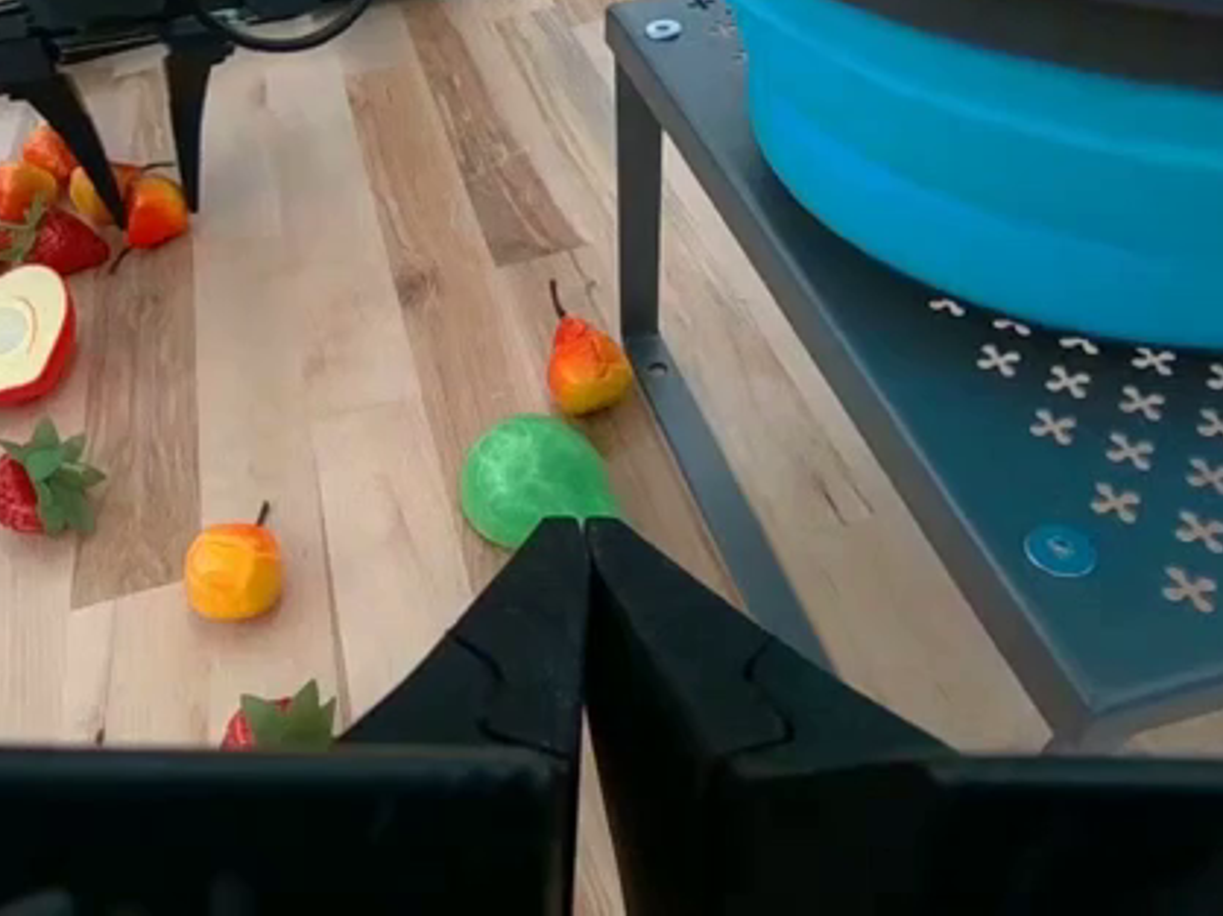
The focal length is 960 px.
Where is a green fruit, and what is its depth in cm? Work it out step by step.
Position in the image: (533, 478)
Edges: (463, 496), (598, 456)
Apparent size = √((598 - 463)² + (496 - 456)²) = 141 px
Real size ≈ 4.7 cm
Distance = focal length · real size / apparent size = 960 · 4.7 / 141 = 32.0 cm
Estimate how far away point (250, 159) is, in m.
0.495
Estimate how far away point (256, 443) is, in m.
0.362
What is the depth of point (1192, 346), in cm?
15.0
